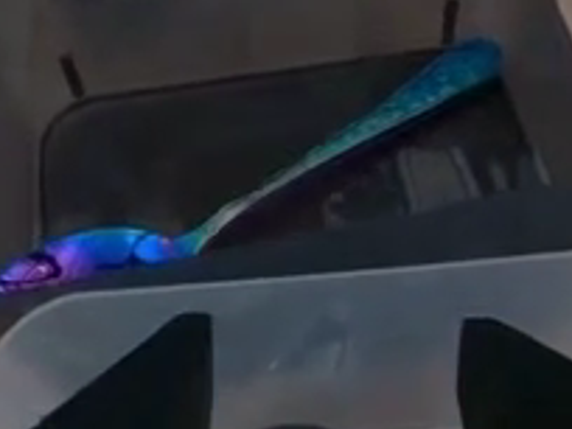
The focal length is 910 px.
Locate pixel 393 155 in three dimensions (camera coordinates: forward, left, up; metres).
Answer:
(0.326, -0.038, 0.021)

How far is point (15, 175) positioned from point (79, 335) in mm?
118

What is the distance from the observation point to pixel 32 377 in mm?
212

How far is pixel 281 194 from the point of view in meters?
0.307

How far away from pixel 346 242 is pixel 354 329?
32 mm

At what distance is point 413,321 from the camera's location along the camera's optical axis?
0.769ft

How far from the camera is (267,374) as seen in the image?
26.3 centimetres

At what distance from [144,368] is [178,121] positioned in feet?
0.855

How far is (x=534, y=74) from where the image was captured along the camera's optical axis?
31.9 centimetres

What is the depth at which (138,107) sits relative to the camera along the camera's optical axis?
0.349 meters

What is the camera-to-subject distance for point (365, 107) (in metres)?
0.339

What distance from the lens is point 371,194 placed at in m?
0.318

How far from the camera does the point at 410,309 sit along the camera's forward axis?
0.228 m

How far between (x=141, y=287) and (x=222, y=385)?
66 mm

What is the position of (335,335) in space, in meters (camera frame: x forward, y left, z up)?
(0.241, -0.013, -0.032)

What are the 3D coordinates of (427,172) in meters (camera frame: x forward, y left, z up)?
(0.321, -0.050, 0.015)
